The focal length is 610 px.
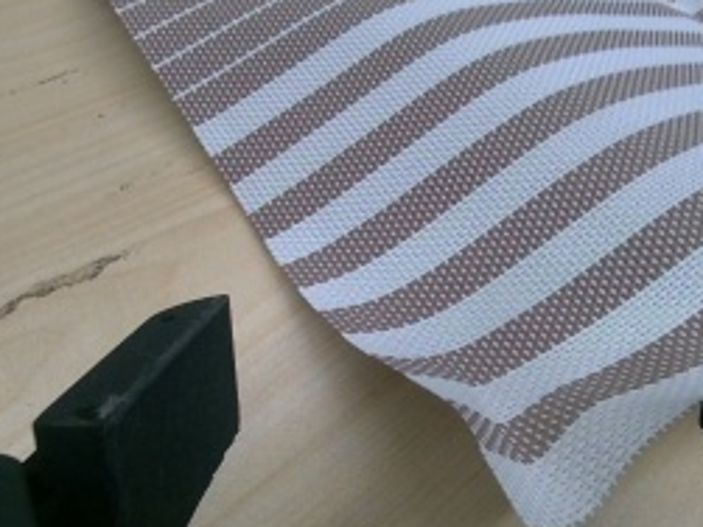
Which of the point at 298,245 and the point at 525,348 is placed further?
the point at 298,245

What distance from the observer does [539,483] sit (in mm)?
94

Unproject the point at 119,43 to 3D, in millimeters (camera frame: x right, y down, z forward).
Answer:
(-81, -77, 227)

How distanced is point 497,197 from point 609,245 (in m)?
0.032

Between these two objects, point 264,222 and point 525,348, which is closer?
point 525,348

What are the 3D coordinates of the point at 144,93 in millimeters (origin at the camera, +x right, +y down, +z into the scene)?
(-67, -55, 209)

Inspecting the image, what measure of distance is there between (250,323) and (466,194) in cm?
6.4

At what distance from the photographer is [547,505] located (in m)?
0.091

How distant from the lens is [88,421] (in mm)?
65

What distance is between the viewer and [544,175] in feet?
0.497

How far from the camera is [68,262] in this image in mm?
165

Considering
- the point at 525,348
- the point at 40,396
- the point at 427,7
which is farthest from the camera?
the point at 427,7

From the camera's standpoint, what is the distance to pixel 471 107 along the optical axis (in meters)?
0.168

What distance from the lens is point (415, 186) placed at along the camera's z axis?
164 mm

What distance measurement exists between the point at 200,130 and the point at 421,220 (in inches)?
3.05

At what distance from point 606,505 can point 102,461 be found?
107 mm

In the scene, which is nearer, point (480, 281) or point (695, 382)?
point (695, 382)

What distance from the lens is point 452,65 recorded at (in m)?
0.177

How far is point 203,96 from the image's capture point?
19.9cm

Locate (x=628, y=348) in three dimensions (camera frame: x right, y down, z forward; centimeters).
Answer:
(5.5, 1.7, 11.4)

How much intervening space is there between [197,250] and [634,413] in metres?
0.117

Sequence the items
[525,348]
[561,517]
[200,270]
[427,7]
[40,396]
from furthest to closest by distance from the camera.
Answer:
[427,7]
[200,270]
[40,396]
[525,348]
[561,517]

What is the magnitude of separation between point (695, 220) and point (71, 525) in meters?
0.126
